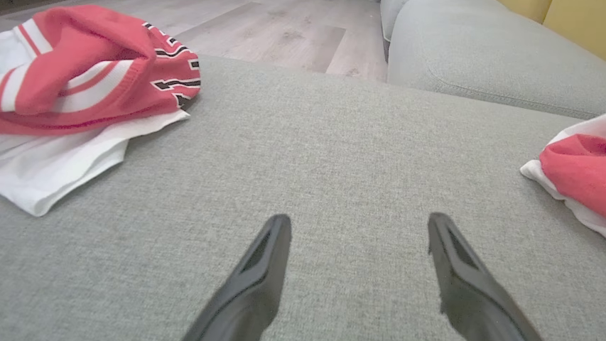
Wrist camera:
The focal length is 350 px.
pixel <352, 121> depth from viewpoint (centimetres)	30
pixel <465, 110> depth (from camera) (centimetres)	35
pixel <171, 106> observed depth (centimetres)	28
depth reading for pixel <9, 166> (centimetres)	22
